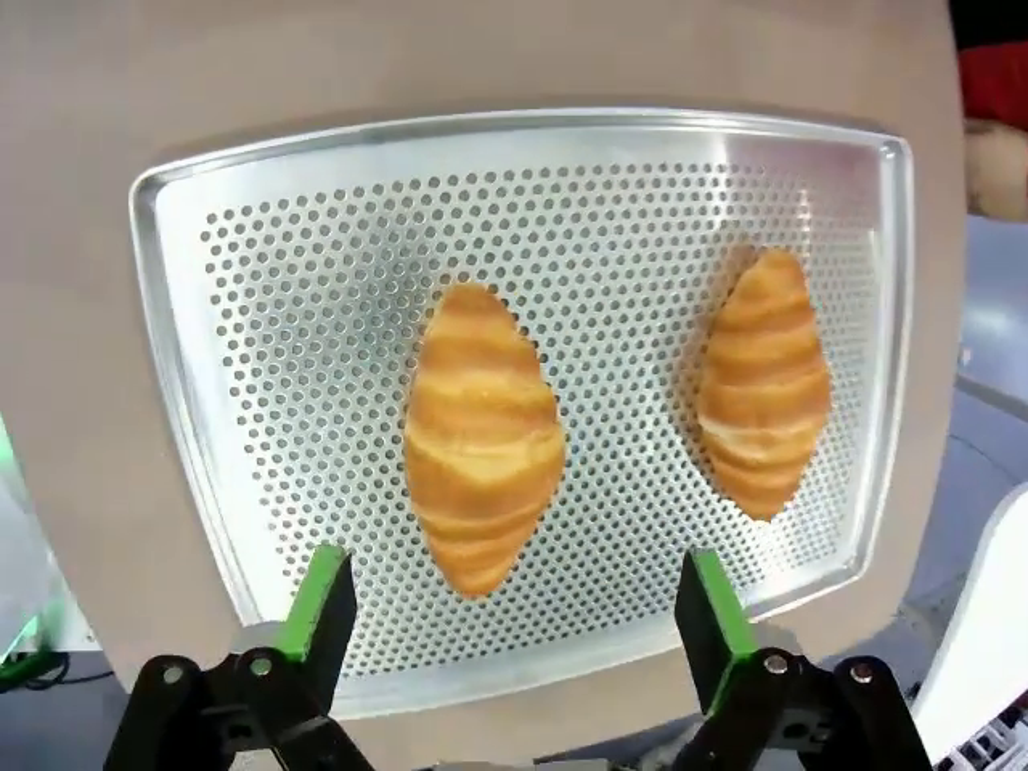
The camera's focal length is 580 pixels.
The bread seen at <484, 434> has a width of 65 mm.
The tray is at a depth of 230 mm.
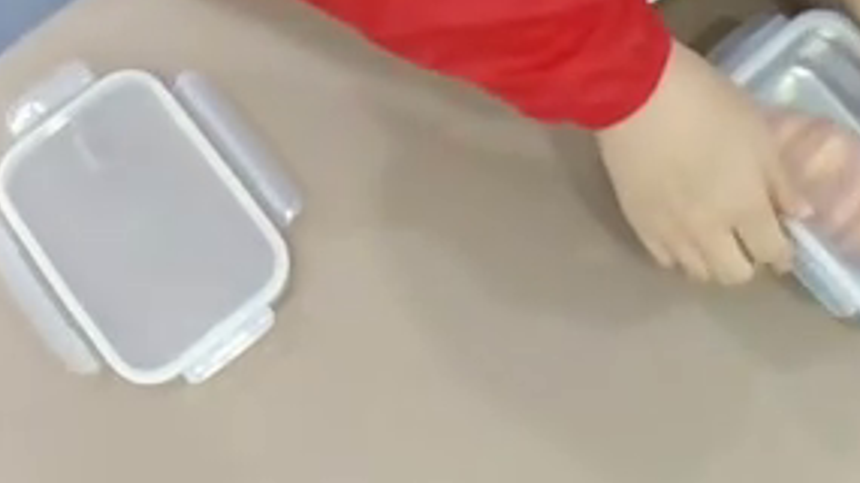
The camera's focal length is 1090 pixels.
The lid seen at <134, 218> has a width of 133 mm.
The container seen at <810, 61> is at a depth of 694 mm.
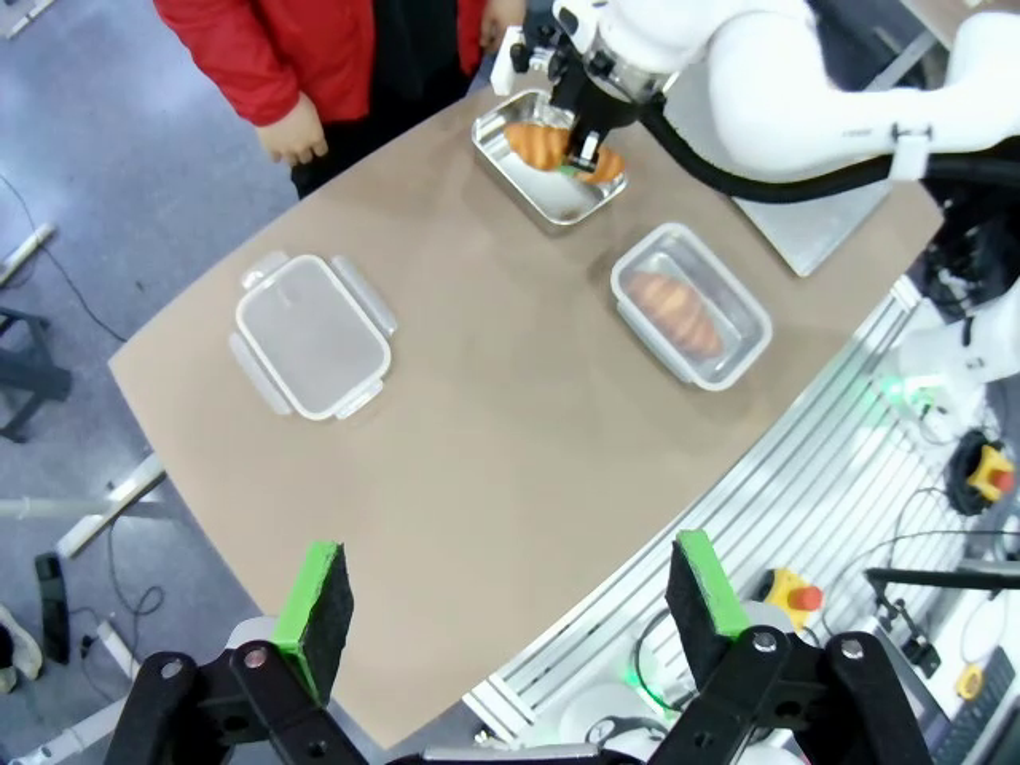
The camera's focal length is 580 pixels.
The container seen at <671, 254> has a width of 195 mm.
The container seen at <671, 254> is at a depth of 695 mm.
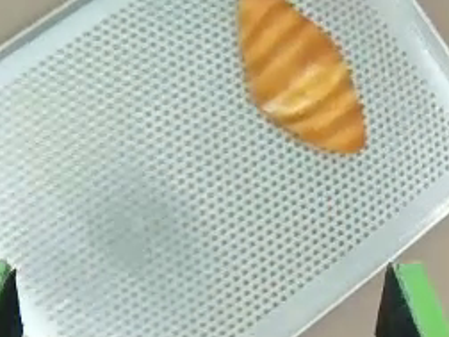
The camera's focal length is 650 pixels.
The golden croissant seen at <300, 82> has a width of 72 mm.
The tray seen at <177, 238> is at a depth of 472 mm.
